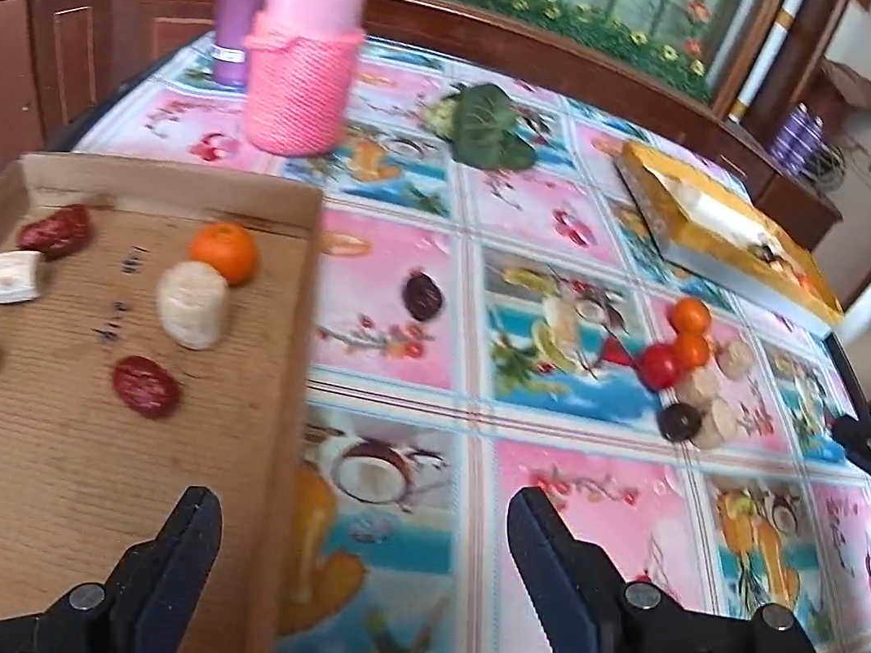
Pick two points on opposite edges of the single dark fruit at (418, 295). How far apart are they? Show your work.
True size ≈ 2.8 cm
Edge pixels: (404, 278), (437, 316)
Apparent size = sqrt((437 - 404)^2 + (316 - 278)^2) = 50 px
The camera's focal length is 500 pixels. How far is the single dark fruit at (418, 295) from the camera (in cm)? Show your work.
Distance = focal length * true size / apparent size = 500 * 2.8 / 50 = 28.0 cm
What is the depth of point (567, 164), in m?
0.465
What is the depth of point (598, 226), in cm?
39.3
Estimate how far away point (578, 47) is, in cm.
107.2
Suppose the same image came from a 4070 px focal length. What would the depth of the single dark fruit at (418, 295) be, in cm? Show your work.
Distance = focal length * true size / apparent size = 4070 * 2.8 / 50 = 227.9 cm
